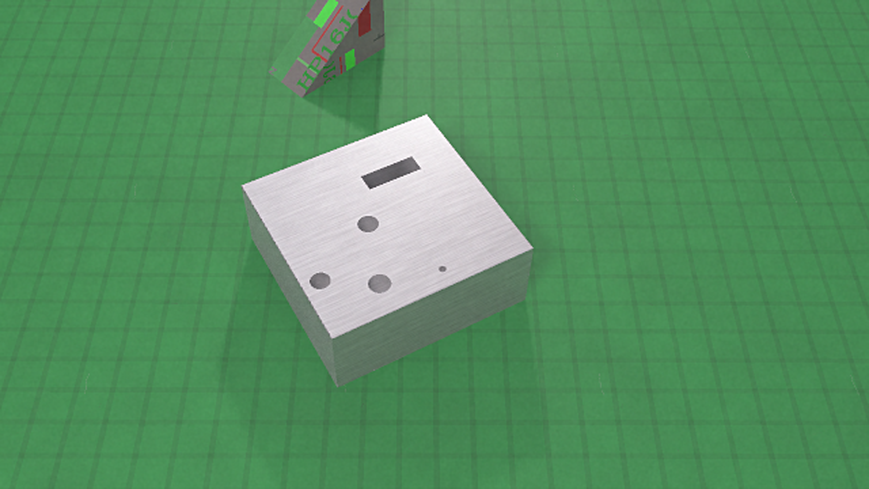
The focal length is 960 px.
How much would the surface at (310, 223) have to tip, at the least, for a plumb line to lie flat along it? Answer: 90°
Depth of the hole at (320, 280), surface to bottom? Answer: 10 millimetres
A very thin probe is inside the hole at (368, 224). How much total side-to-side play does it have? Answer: 14 millimetres
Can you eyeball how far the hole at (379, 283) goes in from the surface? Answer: 9 millimetres
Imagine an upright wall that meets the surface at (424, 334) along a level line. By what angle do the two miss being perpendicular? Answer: 90°
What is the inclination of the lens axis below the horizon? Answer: 51°
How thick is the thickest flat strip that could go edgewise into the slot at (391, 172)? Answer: 13 millimetres
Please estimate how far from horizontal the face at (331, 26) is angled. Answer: 37°
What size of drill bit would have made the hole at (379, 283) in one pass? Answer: 14 millimetres
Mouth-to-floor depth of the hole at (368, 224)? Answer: 9 millimetres
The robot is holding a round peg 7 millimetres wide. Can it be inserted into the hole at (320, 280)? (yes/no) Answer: Yes
